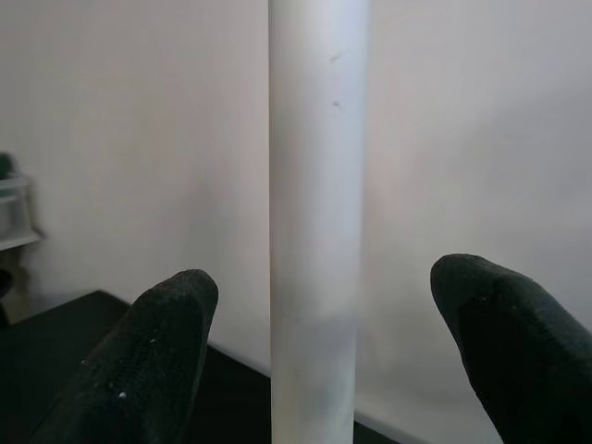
Looking at this photo, is the surface at (333, 388) farther from the camera than the surface at (152, 325)? Yes or no? yes
depth of the surface at (302, 200)
Use cm. Roughly is fine. Spell it out. nine centimetres
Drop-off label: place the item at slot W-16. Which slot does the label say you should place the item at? W-16
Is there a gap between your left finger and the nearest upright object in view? Yes, there's a gap.
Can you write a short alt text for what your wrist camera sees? A smooth white cylindrical pole stands upright between two dark gripper fingers, with a pale wall behind it.
4 centimetres: is the point near (319, 231) farther than that from the camera? Yes or no? yes
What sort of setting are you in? Indoors, near a plain pale wall.
